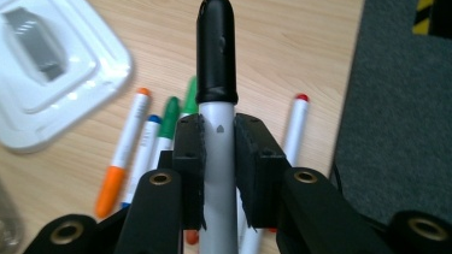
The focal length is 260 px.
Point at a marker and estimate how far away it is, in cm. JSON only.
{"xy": [113, 178], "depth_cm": 24.6}
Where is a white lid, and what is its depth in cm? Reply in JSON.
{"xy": [31, 106], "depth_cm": 28.8}
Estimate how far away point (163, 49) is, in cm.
31.6
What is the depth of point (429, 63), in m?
0.988
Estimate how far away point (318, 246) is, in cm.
5.2
